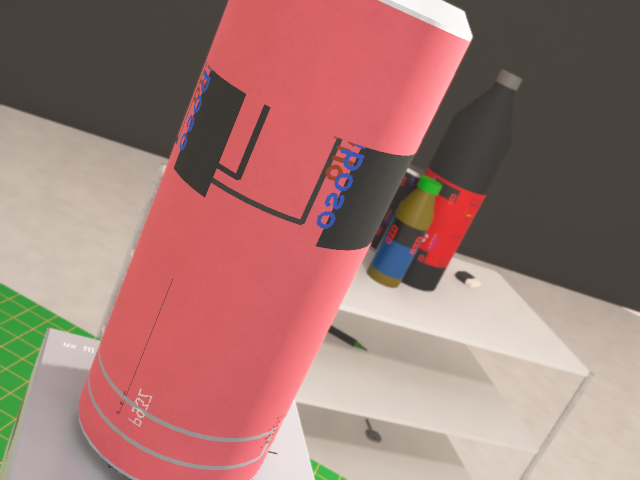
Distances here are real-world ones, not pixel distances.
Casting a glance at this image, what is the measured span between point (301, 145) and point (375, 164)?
1.7 centimetres

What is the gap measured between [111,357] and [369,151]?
0.081 m

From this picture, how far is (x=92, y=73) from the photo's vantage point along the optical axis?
10.197 feet

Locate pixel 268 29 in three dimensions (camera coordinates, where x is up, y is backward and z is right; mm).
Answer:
(42, -150, -10)

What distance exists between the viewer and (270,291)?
0.542 ft

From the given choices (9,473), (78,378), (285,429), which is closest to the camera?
(9,473)

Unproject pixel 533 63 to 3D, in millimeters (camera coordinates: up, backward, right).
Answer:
(837, -3557, 1013)

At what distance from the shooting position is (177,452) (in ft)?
0.589

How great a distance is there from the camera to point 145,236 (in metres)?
0.178

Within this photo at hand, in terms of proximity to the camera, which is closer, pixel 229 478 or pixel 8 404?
pixel 229 478

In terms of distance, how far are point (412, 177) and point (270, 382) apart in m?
0.908

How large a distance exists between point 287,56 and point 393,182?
3.9 cm

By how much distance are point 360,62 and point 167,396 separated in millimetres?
88

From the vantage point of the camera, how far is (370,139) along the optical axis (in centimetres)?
15.6

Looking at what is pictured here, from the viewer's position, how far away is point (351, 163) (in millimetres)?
157

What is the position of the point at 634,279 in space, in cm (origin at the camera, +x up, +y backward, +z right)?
(-22.6, -429.9, 180.3)

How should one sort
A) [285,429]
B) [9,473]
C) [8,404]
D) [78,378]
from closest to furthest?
1. [9,473]
2. [78,378]
3. [285,429]
4. [8,404]

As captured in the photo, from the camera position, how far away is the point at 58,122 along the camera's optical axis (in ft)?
10.376

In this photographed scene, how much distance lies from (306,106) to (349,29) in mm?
17

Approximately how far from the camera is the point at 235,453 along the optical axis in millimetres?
185

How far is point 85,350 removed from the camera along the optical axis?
0.229 meters

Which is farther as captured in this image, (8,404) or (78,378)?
(8,404)

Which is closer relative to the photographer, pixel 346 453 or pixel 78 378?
pixel 78 378
